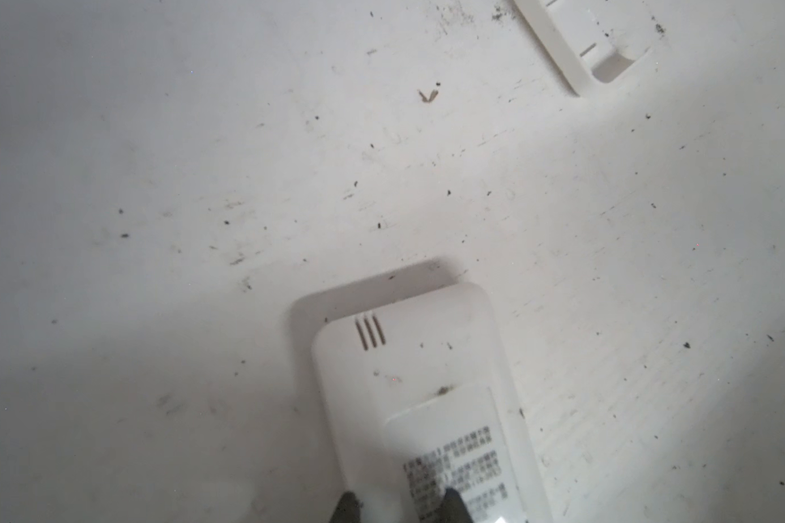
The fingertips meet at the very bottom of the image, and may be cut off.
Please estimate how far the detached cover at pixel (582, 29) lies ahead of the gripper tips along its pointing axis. Approx. 12.3 centimeters.
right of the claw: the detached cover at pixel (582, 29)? Yes
